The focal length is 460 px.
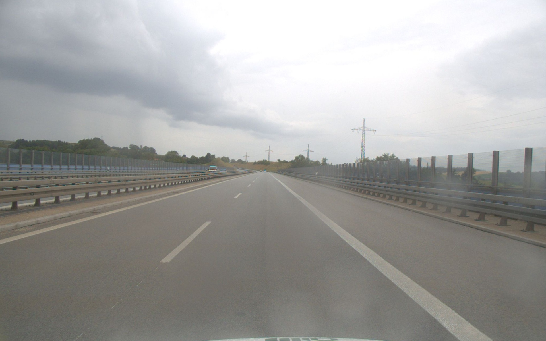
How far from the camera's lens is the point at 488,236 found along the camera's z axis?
10.8 meters

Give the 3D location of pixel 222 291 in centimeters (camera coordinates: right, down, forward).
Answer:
(-68, 146, 569)

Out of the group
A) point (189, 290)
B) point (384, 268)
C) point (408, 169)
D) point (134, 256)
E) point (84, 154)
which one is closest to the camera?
point (189, 290)

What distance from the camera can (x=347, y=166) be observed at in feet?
151

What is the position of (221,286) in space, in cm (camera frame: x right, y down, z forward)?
(-73, 146, 597)

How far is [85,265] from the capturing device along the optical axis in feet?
23.4

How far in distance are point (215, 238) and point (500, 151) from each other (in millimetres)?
11037

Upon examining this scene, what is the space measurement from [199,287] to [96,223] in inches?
303

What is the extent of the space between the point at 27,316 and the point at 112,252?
369 centimetres

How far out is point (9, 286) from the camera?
582 cm

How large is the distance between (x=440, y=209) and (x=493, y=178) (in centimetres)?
235

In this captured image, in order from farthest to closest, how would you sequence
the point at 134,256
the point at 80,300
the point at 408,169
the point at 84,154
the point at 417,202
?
the point at 84,154, the point at 408,169, the point at 417,202, the point at 134,256, the point at 80,300

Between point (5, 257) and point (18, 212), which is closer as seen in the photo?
point (5, 257)

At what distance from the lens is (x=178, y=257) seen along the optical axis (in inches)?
310

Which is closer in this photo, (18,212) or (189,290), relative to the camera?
(189,290)

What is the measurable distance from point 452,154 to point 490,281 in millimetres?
14445

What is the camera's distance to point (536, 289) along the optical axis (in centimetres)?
598

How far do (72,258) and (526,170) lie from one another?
12866 millimetres

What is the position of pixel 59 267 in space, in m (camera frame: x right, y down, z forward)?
(-3.33, 1.45, 7.00)

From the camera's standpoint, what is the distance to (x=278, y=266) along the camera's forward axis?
7.26m

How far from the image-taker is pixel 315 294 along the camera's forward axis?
5.57m

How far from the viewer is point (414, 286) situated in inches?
241

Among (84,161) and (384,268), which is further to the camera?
(84,161)
